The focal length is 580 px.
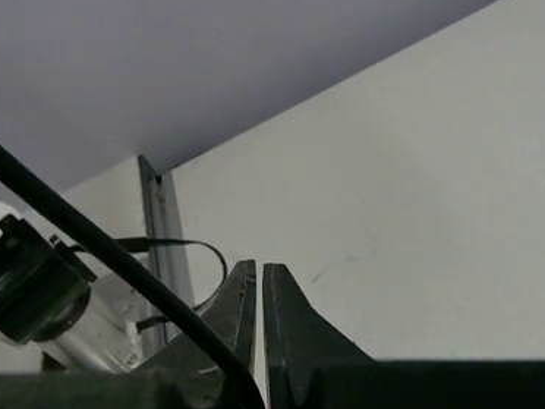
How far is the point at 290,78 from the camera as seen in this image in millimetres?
725

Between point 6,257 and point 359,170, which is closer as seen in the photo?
point 6,257

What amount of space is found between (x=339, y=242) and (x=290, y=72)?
11.23 inches

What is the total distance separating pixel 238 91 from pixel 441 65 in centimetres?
24.7

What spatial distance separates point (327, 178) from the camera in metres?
0.58

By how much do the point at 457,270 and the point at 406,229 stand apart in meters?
0.06

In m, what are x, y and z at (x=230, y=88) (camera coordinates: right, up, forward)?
(-0.052, 0.145, 0.717)

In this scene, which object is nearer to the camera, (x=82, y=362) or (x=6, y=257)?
(x=6, y=257)

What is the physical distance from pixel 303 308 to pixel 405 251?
38.4 centimetres

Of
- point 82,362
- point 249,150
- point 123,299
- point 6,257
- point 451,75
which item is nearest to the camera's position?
point 6,257

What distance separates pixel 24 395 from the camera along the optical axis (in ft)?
0.12

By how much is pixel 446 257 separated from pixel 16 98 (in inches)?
20.09

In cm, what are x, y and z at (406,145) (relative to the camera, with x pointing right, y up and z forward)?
(13.2, 5.8, 56.8)

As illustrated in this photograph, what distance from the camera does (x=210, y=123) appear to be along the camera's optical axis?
2.428 ft

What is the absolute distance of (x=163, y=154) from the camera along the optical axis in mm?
754

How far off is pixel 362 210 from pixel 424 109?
0.460 ft

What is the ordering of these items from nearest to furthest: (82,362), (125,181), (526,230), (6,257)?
(6,257)
(526,230)
(82,362)
(125,181)

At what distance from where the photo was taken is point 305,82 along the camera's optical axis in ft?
2.40

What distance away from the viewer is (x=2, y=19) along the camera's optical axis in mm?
608

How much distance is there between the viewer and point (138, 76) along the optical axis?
0.68 m

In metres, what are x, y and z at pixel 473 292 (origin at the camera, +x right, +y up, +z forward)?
(0.150, -0.065, 0.431)

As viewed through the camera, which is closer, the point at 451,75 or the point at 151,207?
the point at 451,75

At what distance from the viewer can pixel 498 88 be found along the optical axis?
1.870ft
